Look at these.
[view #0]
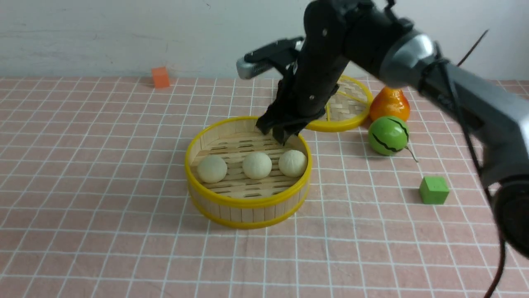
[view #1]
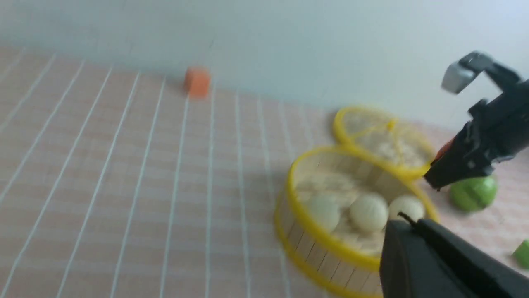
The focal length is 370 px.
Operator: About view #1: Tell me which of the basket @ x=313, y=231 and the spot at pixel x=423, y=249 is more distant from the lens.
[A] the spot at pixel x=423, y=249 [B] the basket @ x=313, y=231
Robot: [B] the basket @ x=313, y=231
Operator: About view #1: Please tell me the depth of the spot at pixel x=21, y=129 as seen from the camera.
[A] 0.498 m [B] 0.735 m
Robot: [A] 0.498 m
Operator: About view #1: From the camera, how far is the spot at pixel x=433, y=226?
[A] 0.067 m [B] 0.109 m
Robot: [B] 0.109 m
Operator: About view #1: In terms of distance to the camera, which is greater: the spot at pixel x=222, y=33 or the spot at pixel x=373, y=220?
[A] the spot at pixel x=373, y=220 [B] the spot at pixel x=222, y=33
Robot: [B] the spot at pixel x=222, y=33
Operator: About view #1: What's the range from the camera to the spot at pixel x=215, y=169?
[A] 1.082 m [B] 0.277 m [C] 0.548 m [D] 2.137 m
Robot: [C] 0.548 m
